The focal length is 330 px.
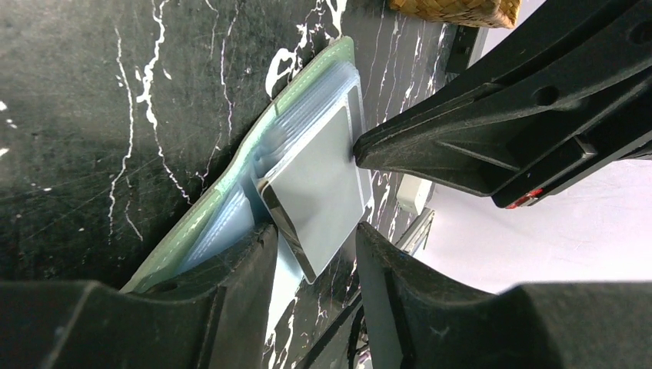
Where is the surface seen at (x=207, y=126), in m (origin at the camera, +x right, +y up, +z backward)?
(-0.037, 0.020, -0.109)

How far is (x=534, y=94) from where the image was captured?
5.27 inches

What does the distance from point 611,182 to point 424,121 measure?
56.6cm

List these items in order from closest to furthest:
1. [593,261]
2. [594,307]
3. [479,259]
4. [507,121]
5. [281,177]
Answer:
[594,307] → [281,177] → [507,121] → [593,261] → [479,259]

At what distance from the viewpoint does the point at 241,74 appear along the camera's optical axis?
115mm

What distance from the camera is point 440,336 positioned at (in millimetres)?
51

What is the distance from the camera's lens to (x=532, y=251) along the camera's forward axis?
61.7 cm

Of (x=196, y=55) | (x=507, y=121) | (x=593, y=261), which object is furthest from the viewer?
(x=593, y=261)

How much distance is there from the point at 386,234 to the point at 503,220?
0.36m

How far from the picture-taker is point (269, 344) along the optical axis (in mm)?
196

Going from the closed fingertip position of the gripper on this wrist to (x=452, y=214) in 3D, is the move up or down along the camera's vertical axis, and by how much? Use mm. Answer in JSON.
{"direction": "down", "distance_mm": 38}

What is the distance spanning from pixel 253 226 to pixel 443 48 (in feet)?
1.13

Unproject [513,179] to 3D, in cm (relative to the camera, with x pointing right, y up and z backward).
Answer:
(10.0, 0.4, -17.2)

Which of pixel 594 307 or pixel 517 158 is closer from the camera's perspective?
pixel 594 307

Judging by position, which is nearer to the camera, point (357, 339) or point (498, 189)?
point (498, 189)

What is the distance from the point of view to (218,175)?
120 mm

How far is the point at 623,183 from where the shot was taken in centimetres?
52.0

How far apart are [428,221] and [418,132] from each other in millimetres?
577

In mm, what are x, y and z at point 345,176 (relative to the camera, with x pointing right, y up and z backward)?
(13, 6, -172)

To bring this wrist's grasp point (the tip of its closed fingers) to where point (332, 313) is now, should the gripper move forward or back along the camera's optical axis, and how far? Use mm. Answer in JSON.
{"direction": "forward", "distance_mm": 142}

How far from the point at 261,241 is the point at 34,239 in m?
0.06

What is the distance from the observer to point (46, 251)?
0.251ft

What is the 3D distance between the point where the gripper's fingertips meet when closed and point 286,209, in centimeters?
1.9

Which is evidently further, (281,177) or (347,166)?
(347,166)

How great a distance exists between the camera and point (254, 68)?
120 millimetres

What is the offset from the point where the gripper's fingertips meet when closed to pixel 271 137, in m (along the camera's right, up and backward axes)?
(-0.017, 0.037, 0.020)
